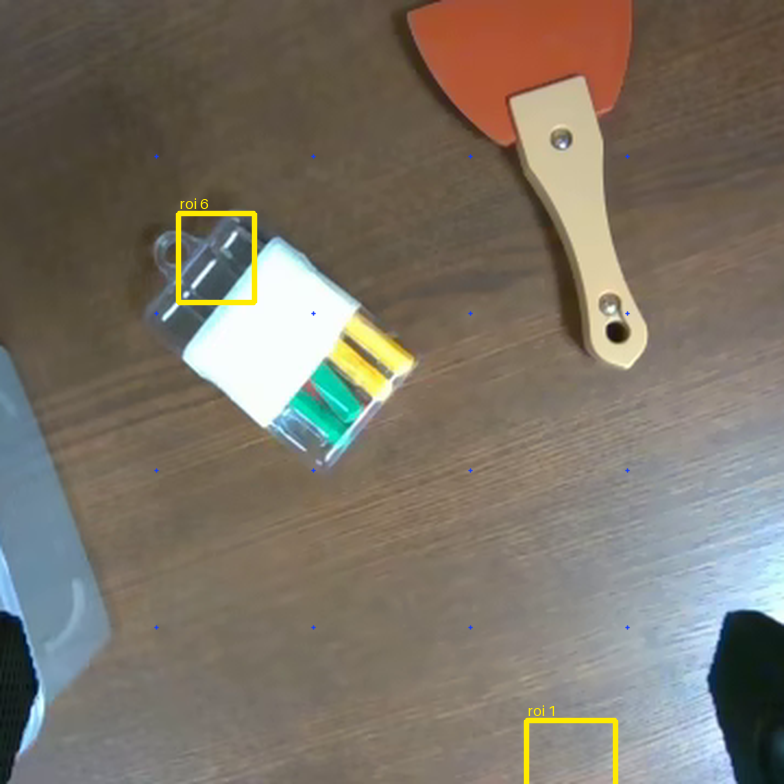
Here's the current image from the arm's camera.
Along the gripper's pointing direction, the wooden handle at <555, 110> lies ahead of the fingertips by 26.6cm.
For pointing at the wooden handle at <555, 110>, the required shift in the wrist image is up.
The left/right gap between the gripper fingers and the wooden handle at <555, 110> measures 8.5cm right.
